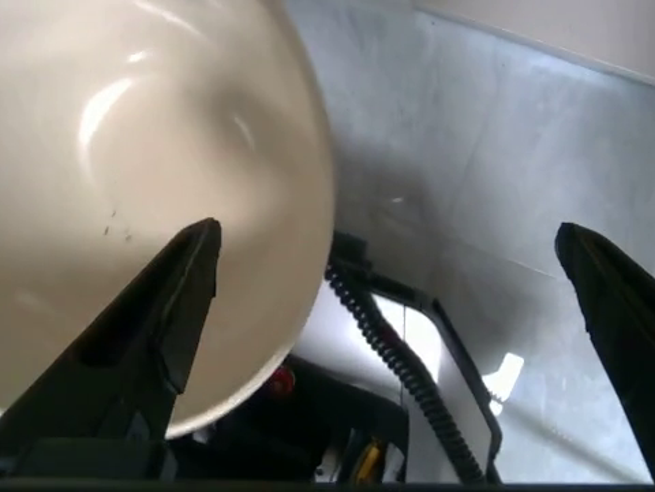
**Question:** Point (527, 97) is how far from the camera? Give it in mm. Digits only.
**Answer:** 585

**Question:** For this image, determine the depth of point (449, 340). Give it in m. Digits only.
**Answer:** 0.442

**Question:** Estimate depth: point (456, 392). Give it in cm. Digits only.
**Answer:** 44.4

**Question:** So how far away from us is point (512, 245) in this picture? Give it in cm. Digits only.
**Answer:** 63.8

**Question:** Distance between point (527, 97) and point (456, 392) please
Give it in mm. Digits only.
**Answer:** 403

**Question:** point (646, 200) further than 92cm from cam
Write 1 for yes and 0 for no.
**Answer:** 0

